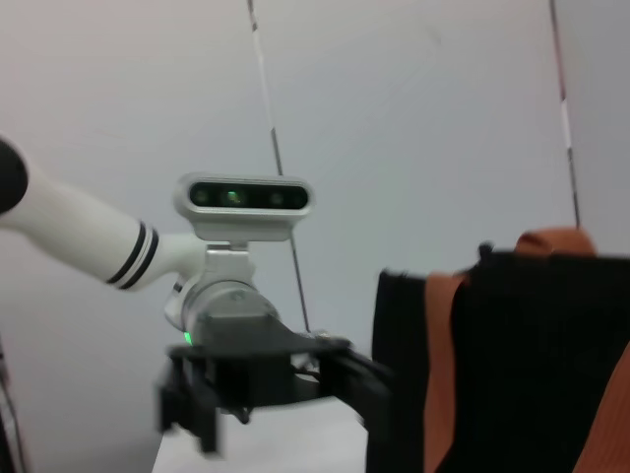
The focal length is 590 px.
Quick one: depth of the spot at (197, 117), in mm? 769 mm
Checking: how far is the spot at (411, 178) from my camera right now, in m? 0.804 m
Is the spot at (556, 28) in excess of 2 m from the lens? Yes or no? no
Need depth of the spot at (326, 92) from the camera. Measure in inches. 30.6 in
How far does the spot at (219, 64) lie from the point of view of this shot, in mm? 761 mm
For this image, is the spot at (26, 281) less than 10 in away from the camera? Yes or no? no
